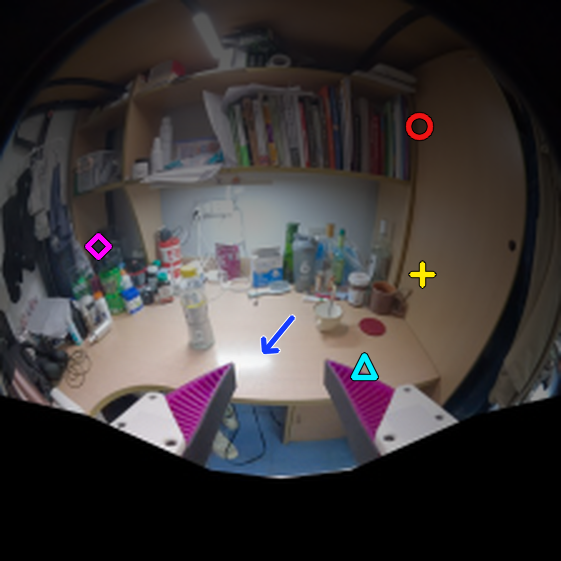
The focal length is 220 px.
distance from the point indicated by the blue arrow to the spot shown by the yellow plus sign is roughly 56.2 cm
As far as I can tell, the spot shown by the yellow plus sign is 62.2 cm from the camera.
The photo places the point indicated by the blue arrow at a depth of 58.0 cm.
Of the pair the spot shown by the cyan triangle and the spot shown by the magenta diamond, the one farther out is the spot shown by the magenta diamond.
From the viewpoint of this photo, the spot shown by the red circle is 47.5 cm away.
